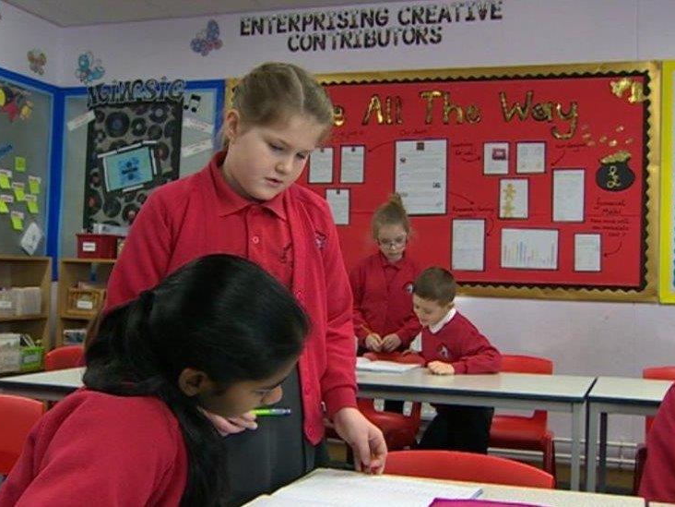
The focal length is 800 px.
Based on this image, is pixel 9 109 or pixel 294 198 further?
pixel 9 109

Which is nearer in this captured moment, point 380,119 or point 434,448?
point 434,448

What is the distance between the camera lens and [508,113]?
463 centimetres

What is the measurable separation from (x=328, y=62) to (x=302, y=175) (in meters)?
0.76

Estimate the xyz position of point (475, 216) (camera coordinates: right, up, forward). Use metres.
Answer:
(0.82, 0.22, 4.69)

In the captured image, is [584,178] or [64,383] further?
[584,178]

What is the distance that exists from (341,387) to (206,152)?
4076 millimetres

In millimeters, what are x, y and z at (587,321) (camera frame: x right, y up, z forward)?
(1427, -389, 4468)

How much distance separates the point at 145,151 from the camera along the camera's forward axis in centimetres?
548

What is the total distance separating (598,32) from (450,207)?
130 centimetres

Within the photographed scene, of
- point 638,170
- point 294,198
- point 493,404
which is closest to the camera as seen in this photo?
point 294,198

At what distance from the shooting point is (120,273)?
1.33m

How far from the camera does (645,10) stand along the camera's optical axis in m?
4.40

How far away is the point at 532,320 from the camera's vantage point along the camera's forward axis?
15.0 feet

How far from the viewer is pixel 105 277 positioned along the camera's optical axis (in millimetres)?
5584

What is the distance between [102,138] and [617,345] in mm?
3664

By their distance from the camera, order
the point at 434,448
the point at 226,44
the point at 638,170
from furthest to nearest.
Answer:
the point at 226,44 > the point at 638,170 > the point at 434,448

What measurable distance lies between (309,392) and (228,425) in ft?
0.79

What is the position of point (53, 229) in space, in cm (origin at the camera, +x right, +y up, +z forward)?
(-199, 17, 571)

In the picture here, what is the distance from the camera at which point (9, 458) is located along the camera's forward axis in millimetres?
1780

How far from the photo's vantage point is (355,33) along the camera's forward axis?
5029mm

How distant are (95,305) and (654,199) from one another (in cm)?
356

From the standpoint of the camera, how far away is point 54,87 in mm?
5730
